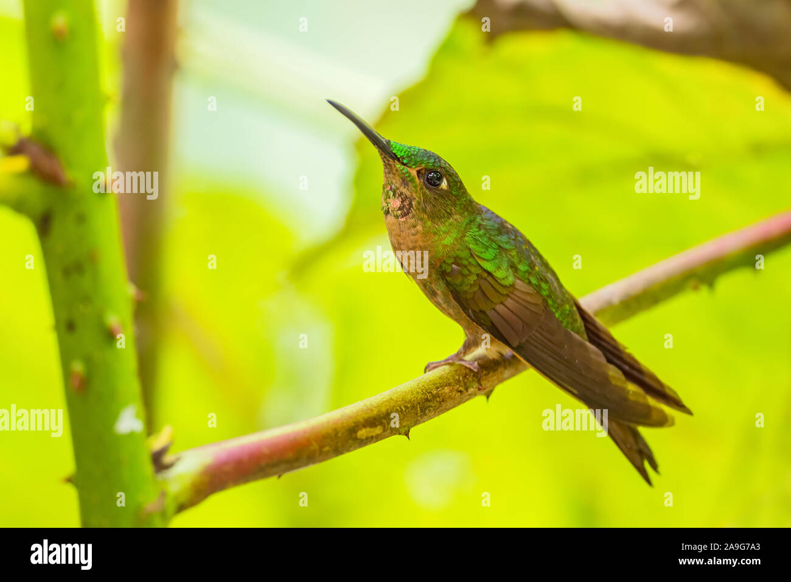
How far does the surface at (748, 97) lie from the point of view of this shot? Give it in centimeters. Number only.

28.4

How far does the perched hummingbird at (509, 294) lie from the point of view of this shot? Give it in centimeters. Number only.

24.3

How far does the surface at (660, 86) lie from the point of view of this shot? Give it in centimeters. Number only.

28.9

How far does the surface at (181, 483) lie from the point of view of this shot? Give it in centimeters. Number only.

17.0

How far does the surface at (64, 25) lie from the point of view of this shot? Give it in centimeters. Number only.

17.0

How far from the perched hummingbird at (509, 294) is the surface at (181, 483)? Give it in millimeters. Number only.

101

